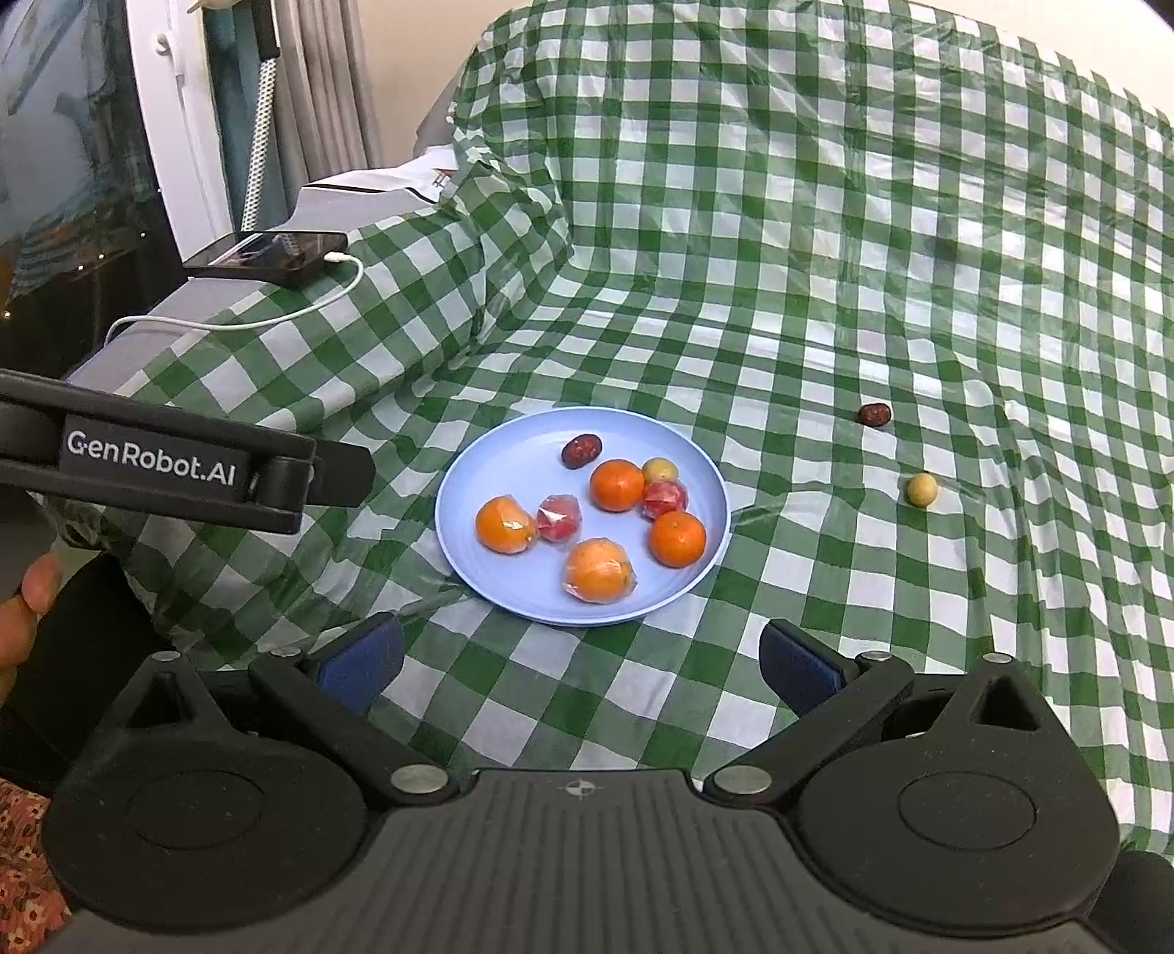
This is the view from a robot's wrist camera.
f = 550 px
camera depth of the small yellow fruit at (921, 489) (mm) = 370
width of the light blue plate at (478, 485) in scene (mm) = 195
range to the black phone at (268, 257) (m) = 0.366
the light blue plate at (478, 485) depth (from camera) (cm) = 39.3
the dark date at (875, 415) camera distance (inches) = 17.1
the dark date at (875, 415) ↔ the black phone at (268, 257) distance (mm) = 535
